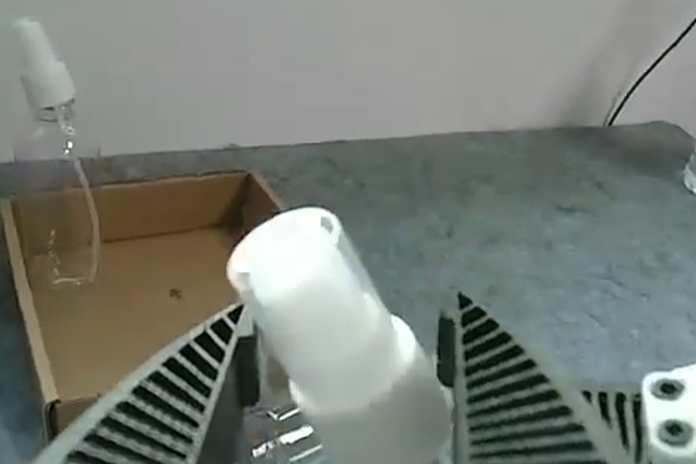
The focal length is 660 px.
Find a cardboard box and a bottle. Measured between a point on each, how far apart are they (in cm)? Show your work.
Cardboard box: at (171, 232), depth ~ 39.4 cm
Bottle: at (53, 155), depth ~ 33.0 cm
Difference across the image ~ 6.1 cm
Depth difference = 39.4 - 33.0 = 6.4 cm
Straight-line distance = sqrt(difference across the image**2 + depth difference**2) = sqrt(6.1**2 + 6.4**2) = 8.8 cm
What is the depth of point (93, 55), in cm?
45.5
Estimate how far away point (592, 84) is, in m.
0.671
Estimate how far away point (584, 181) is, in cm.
52.2
